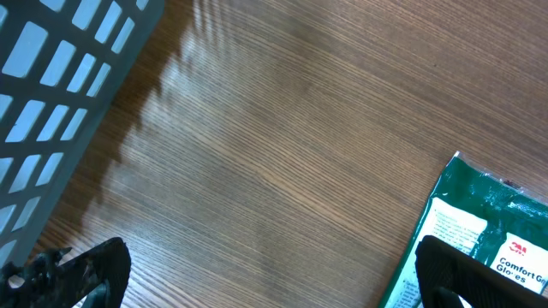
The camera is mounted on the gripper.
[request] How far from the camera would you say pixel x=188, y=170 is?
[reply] about 9.9 inches
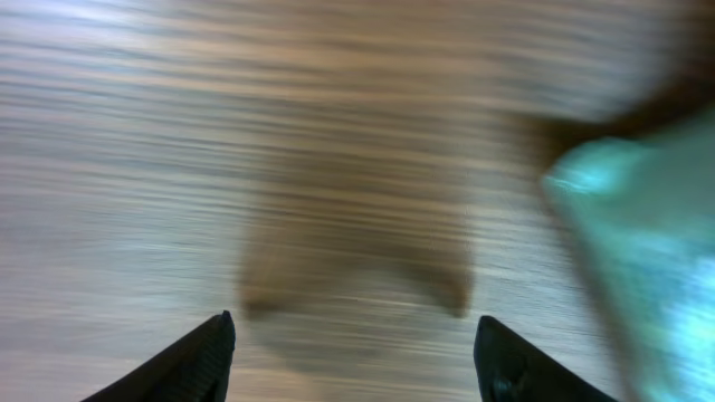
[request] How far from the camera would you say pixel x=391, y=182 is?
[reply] about 3.3 inches
